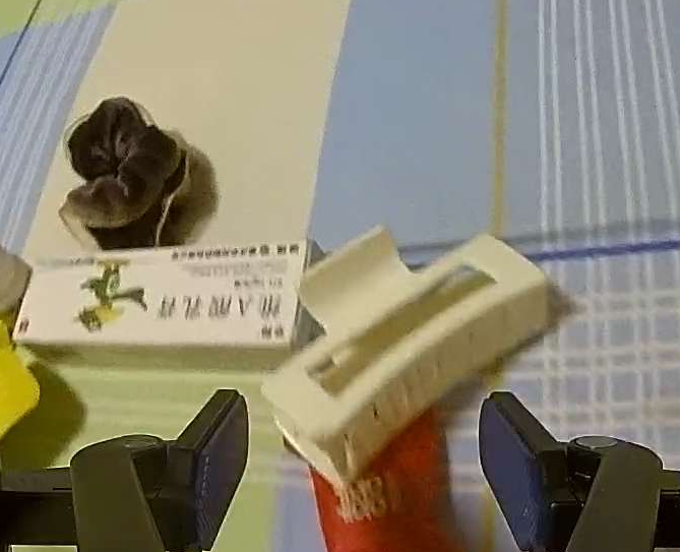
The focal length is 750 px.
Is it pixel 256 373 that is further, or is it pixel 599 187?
pixel 256 373

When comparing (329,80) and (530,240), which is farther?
(329,80)

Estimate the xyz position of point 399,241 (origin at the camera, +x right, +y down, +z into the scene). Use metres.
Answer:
(0.021, -0.012, 0.267)

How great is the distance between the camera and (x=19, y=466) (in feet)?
0.94

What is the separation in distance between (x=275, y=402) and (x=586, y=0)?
0.655ft

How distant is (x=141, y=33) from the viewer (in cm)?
37.3

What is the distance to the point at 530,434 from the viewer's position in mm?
112

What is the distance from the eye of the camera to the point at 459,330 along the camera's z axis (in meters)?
0.21

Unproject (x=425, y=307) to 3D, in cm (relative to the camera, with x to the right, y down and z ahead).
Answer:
(2.5, 0.9, 22.0)

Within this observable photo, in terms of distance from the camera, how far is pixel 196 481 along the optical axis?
0.11 m

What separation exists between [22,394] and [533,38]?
240 mm

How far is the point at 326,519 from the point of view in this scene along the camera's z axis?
8.22 inches

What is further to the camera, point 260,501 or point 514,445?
point 260,501

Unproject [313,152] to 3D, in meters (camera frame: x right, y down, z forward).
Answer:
(-0.010, -0.048, 0.298)

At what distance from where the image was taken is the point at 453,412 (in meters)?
0.23

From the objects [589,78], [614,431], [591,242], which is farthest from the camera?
[589,78]

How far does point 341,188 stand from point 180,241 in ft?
0.23

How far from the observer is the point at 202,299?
26.0 cm

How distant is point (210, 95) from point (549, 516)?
10.82 inches

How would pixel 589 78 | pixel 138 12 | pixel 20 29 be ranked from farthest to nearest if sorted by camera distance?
pixel 20 29 > pixel 138 12 > pixel 589 78

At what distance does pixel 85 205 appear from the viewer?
0.928ft

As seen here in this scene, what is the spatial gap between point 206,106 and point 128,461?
0.844ft
